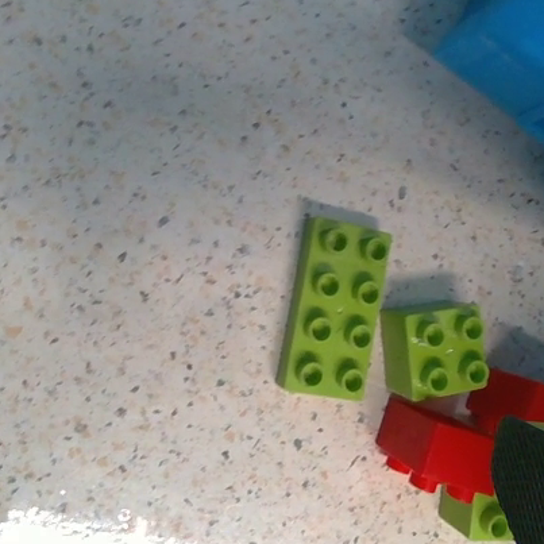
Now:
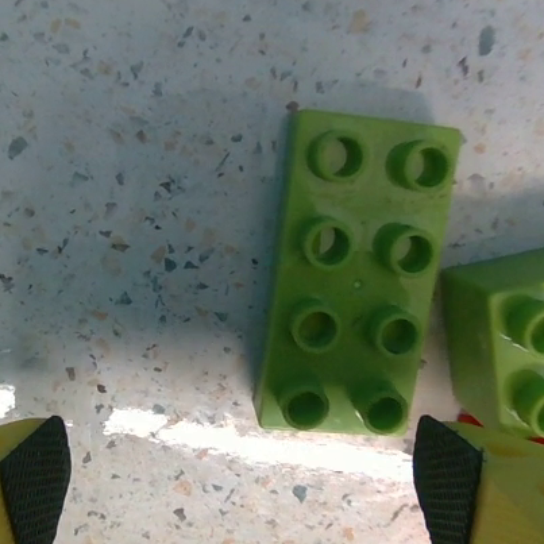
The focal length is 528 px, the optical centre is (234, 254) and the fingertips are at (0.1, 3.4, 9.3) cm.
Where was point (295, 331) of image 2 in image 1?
[310, 330]
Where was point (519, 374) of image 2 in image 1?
[421, 361]
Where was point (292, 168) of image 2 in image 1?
[310, 244]
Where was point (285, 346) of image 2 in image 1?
[304, 338]
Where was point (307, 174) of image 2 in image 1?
[318, 247]
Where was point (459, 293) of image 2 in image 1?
[390, 319]
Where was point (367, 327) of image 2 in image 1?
[346, 331]
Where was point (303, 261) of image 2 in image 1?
[315, 292]
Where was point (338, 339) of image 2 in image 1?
[331, 336]
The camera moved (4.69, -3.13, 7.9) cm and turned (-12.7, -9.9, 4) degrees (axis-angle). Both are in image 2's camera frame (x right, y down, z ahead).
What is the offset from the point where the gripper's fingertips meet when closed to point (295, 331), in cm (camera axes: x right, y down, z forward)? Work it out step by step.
Match in image 1: (310, 330)
Lens distortion: small
Corrected for the turn = (310, 330) rotated by (12.7, 9.9, -4) degrees = (407, 204)
Shift in y = 204 - 331 = -127 px
Pixels from centre = 204 - 254 = -50 px
Depth = (focal length * move down - pixels from centre * move ahead) / shift = (528 * (-3.13) - (-50) * 7.9) / (-127) = (-1652.64 - (-395)) / (-127) = -1257.64 / (-127) = 9.9 cm
Right of the camera = (x - centre x) * depth / focal length = (295 - 234) * 9.9 / 528 = 1.1 cm
Down from the camera = (y - centre y) * depth / focal length = (331 - 254) * 9.9 / 528 = 1.4 cm
Offset = (right, down, depth) - fingertips = (1.1, 1.4, 9.9) - (0.1, 3.4, 9.3) = (1.0, -2.0, 0.6) cm
Between the fingers? maybe
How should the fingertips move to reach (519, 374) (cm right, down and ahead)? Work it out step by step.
Match in image 1: (421, 361)
Lens distortion: small
Corrected for the turn = (421, 361) rotated by (12.7, 9.9, -4) degrees = (531, 229)
Shift in y = 229 - 374 = -145 px
Pixels from centre = 229 - 254 = -25 px
Depth = (focal length * move down - pixels from centre * move ahead) / shift = (528 * (-3.13) - (-25) * 7.9) / (-145) = (-1652.64 - (-197.5)) / (-145) = -1455.14 / (-145) = 10.0 cm
Right of the camera = (x - centre x) * depth / focal length = (519 - 234) * 10.0 / 528 = 5.4 cm
Down from the camera = (y - centre y) * depth / focal length = (374 - 254) * 10.0 / 528 = 2.3 cm
Offset = (right, down, depth) - fingertips = (5.4, 2.3, 10.0) - (0.1, 3.4, 9.3) = (5.3, -1.1, 0.7) cm
Between the fingers? no
